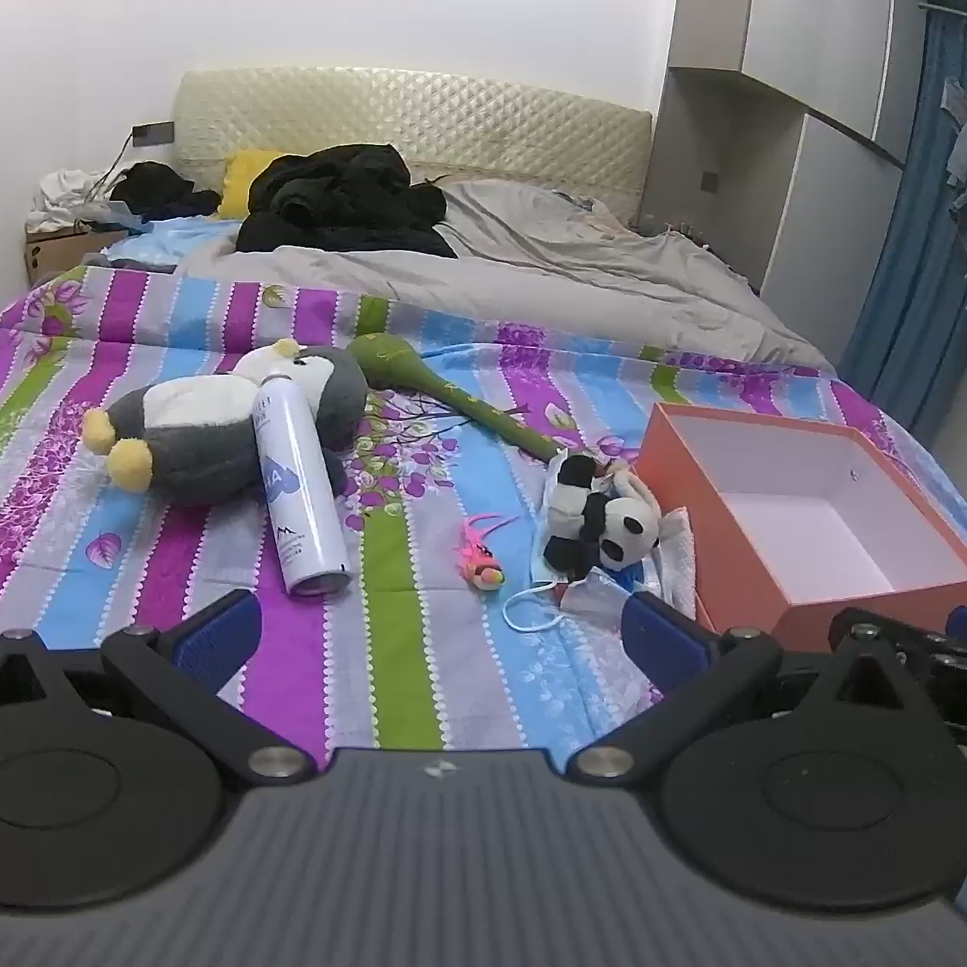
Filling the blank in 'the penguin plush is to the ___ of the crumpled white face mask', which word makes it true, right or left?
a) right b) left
b) left

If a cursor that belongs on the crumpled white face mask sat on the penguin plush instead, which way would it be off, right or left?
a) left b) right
a) left

